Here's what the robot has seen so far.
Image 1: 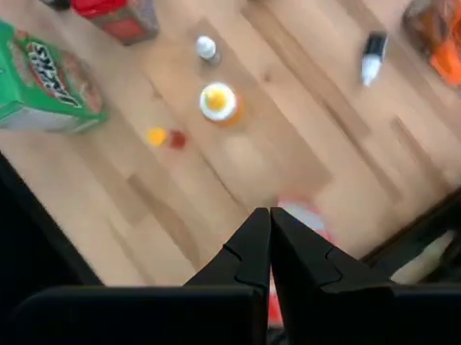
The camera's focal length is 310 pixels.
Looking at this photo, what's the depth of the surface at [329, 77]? Somewhere near 310 mm.
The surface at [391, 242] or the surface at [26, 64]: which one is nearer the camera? The surface at [26, 64] is closer to the camera.
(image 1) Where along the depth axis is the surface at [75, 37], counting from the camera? Around 344 mm.
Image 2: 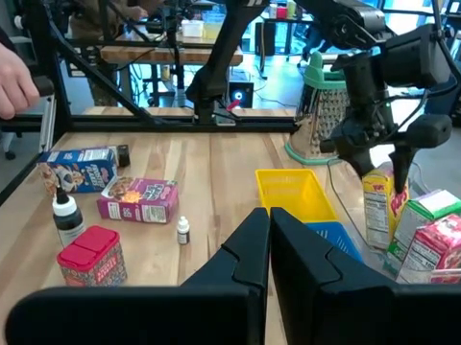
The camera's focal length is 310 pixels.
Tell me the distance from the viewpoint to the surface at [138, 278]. The depth is 440 mm.
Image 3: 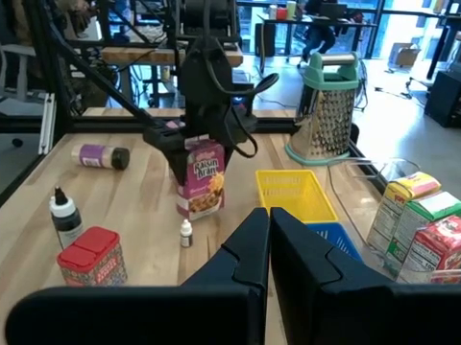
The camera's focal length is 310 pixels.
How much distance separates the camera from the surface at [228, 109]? It's about 424 mm away.
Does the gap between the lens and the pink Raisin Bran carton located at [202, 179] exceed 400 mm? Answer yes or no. Yes.
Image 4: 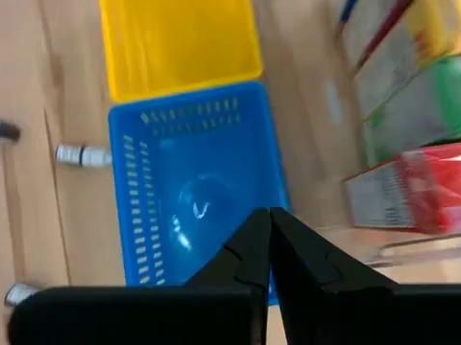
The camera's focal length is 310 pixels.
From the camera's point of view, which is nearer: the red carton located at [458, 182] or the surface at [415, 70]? It's the red carton located at [458, 182].
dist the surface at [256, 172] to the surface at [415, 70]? Looks like 139 mm.
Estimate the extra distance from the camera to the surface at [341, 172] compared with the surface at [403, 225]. About 100 mm.
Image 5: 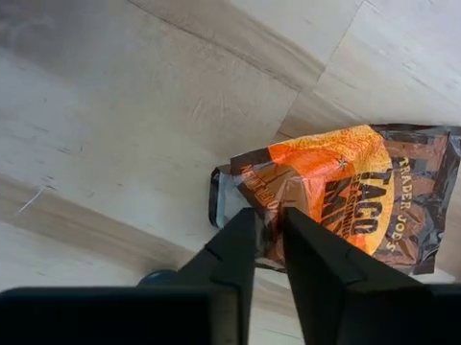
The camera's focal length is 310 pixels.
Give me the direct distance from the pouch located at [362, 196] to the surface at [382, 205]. roughly 13 mm
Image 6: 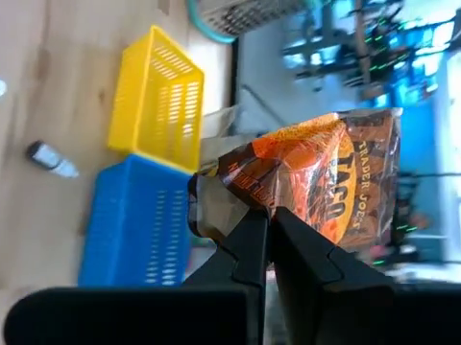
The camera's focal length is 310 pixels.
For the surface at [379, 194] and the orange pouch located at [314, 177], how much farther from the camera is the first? The surface at [379, 194] sits 29 mm further back.
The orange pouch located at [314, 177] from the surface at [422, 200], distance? About 3952 mm, straight-line.
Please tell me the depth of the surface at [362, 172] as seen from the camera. It's about 141 mm away.
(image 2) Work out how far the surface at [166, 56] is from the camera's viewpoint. Its depth is about 1650 mm.
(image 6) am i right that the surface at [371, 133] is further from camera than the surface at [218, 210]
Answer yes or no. Yes.
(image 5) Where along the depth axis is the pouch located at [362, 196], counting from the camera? It's roughly 128 mm from the lens.
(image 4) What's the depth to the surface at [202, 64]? 287 mm.
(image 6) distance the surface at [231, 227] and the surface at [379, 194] Close to 83 mm.
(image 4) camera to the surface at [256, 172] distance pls It's about 267 mm away.
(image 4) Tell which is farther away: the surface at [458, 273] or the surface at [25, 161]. The surface at [25, 161] is the farther one.
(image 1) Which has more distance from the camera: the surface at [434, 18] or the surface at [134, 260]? The surface at [134, 260] is deeper.
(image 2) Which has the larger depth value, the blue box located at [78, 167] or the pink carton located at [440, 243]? The blue box, I'd say.
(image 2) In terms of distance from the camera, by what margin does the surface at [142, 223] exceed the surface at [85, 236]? By about 145 mm.
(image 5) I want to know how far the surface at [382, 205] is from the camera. About 133 mm from the camera.
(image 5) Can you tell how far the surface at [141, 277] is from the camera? Roughly 143 mm.
